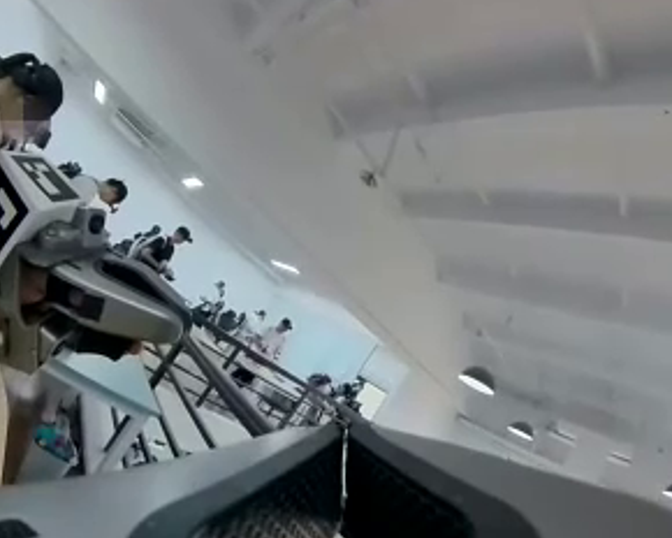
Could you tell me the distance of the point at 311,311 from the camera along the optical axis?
22.056 ft

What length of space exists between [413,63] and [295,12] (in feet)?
3.64

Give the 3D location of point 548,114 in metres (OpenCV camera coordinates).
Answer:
(1.545, -1.125, 2.172)

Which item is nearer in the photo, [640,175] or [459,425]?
[640,175]

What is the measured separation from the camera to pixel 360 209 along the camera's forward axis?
14.924 feet

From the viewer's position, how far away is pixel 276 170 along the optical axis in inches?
151.22

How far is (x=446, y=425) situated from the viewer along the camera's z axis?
6.86 metres

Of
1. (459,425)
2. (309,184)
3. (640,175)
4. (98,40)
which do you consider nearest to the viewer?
(640,175)

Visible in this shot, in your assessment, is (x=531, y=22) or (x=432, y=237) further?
(x=432, y=237)

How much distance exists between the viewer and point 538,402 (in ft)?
20.60

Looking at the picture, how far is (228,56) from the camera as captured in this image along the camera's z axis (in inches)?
126.44

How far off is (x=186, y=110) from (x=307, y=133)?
53.66 inches

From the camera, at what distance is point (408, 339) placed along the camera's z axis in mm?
5694

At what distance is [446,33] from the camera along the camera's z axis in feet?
7.28

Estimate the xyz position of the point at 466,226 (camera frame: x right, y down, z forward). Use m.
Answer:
(1.671, -0.545, 4.262)

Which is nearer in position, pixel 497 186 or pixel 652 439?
pixel 497 186

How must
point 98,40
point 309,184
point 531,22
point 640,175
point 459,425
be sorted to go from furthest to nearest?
point 459,425
point 309,184
point 98,40
point 640,175
point 531,22

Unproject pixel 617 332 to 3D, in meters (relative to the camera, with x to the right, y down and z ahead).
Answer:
(3.586, 0.846, 3.688)

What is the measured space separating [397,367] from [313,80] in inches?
203.99

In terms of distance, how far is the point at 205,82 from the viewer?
3.19m

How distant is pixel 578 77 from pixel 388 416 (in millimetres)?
5922

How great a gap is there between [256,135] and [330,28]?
141.6 cm

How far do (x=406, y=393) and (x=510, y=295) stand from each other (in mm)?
2854
